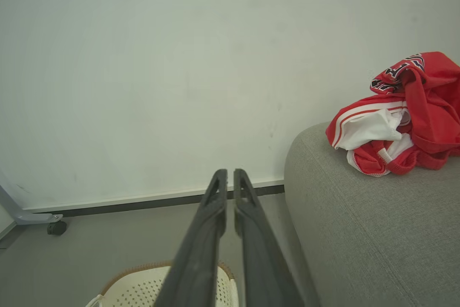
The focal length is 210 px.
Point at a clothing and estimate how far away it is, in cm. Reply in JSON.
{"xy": [412, 115], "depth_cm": 28.3}
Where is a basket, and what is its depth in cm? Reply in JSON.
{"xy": [144, 286], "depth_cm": 49.2}
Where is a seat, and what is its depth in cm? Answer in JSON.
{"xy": [391, 230], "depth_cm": 25.5}
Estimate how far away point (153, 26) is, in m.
0.528
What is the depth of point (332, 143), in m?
0.383
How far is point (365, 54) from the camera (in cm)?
56.1
